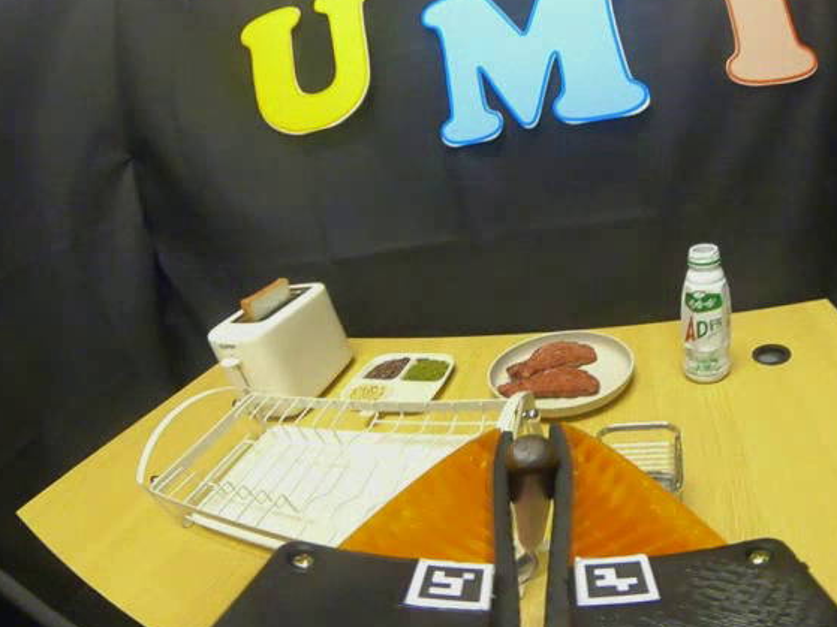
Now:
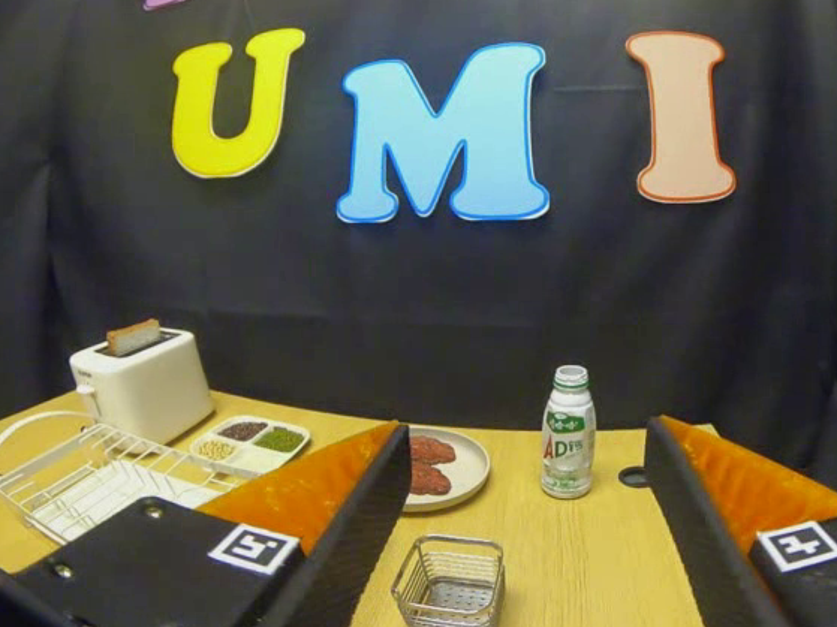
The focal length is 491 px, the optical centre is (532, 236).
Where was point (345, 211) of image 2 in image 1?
[451, 136]
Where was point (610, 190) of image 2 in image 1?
[703, 79]
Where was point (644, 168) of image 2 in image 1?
[731, 55]
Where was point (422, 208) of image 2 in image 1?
[528, 120]
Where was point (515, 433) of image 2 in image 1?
[649, 325]
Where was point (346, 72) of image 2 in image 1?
[423, 9]
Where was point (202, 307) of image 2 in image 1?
[326, 257]
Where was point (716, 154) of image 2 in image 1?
[794, 37]
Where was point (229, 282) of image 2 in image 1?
[348, 225]
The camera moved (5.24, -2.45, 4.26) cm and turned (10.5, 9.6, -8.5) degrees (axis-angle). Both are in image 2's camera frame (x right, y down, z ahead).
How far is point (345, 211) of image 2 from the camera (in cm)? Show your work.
Same point in image 1: (451, 136)
Lens distortion: too large to triangulate
Depth ≈ 72.1 cm
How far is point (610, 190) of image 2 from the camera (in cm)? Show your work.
Same point in image 1: (703, 79)
Lens distortion: too large to triangulate
Depth ≈ 67.2 cm
